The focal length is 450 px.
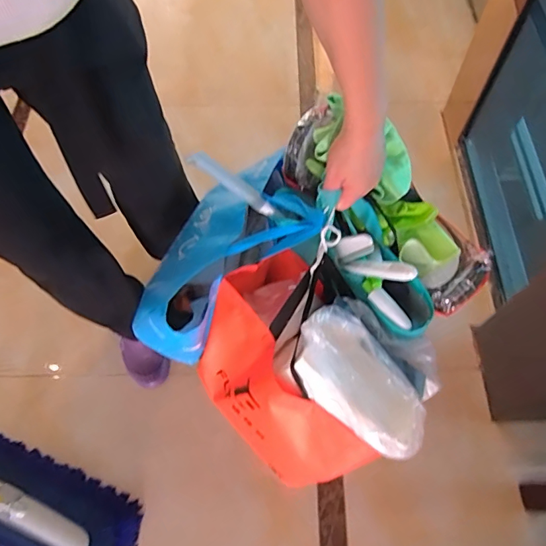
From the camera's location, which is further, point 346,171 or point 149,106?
point 149,106

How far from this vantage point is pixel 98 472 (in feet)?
2.922

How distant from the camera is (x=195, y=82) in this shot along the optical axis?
149.0cm

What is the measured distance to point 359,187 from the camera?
1.729 ft

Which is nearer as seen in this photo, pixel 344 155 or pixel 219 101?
pixel 344 155

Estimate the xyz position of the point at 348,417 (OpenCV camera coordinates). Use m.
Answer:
(0.095, 0.182, 0.564)

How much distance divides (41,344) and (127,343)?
191 mm

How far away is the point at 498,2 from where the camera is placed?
3.783 feet

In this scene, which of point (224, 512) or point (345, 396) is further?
point (224, 512)

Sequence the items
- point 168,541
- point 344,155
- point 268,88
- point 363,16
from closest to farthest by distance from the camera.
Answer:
point 363,16
point 344,155
point 168,541
point 268,88

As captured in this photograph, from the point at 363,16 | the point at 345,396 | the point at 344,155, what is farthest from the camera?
the point at 345,396

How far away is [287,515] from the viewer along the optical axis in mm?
809

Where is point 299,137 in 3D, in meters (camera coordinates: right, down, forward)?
(0.039, -0.202, 0.659)

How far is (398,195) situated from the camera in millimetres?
578

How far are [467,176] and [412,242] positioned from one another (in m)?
0.579

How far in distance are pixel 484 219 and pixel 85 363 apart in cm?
96.8

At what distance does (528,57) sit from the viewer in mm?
1276

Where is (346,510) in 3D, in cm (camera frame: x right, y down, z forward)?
(13.8, 44.3, 83.6)

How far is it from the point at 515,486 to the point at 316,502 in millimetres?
384

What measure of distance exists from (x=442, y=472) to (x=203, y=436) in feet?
1.575

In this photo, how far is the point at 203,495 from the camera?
842 millimetres

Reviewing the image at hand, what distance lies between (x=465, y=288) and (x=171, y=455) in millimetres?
636

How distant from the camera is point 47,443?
3.009 feet
